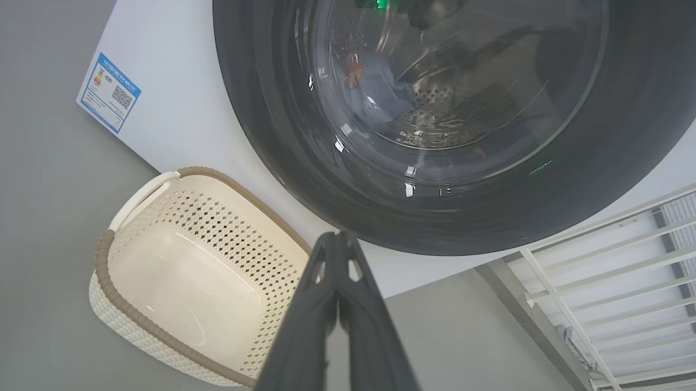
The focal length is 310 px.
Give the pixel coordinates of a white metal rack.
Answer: (670, 280)
